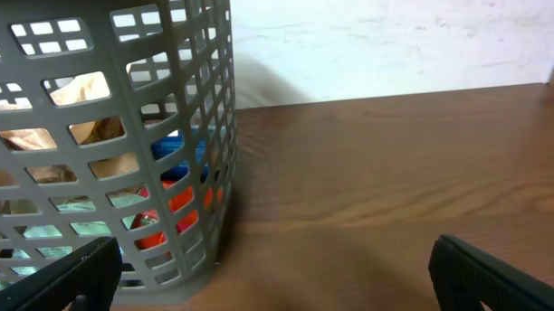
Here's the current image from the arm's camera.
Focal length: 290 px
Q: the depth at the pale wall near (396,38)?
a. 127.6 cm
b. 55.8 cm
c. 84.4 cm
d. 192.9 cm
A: b. 55.8 cm
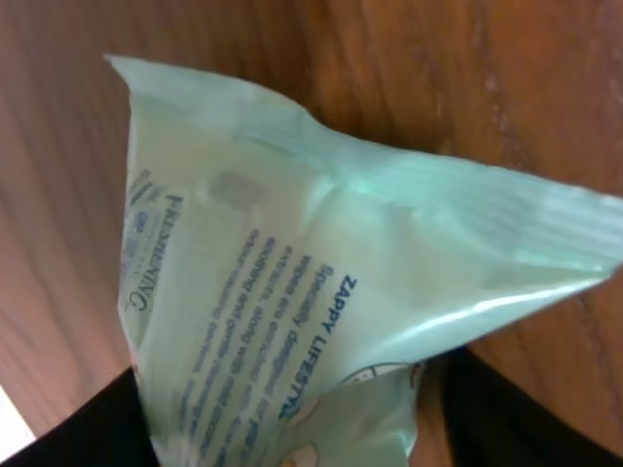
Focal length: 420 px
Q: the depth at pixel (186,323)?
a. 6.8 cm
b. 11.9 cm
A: a. 6.8 cm
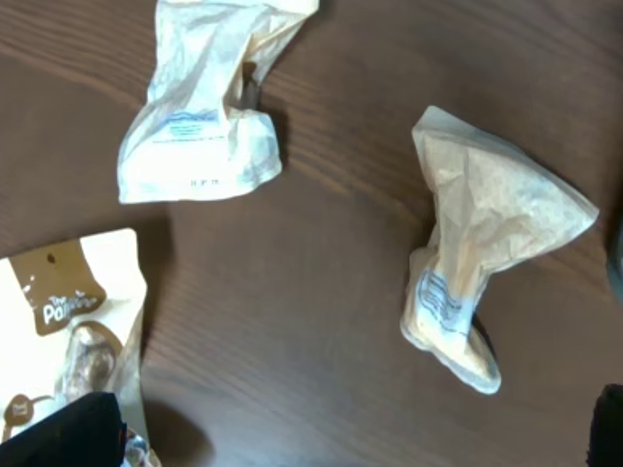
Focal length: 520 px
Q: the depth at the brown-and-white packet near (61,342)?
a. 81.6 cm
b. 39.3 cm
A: b. 39.3 cm
